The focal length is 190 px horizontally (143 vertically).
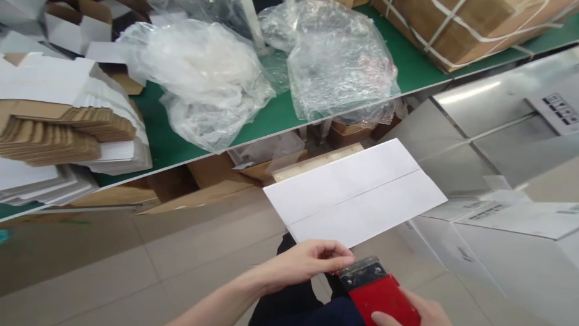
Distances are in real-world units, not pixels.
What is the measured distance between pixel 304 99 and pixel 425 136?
0.587 metres

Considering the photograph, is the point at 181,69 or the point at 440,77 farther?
the point at 440,77

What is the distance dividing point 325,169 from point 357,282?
32.9cm

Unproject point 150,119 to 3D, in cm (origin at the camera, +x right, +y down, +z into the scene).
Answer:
(-42.3, -17.9, 71.7)

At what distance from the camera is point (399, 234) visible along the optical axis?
3.394 ft

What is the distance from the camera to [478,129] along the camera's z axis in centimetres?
60.8

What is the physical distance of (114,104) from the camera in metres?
0.534

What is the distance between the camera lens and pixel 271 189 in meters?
0.519

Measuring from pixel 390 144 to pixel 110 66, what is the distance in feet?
2.840

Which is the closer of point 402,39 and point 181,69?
point 181,69

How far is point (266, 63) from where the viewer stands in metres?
0.720

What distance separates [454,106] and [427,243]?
0.894 m

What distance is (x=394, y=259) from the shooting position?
112.7cm

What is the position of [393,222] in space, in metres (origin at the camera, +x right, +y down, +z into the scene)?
(0.278, 0.209, 0.465)

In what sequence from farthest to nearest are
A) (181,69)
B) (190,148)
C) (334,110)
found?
(190,148) → (334,110) → (181,69)

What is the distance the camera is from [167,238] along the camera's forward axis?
136.6 centimetres

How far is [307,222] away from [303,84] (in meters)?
0.575

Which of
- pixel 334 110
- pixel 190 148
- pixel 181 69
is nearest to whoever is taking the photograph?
pixel 181 69

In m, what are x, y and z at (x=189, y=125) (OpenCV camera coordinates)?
(-0.249, -0.127, 0.572)

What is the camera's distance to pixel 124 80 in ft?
2.292

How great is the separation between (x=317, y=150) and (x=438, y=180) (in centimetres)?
86.1

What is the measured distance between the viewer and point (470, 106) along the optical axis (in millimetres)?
637
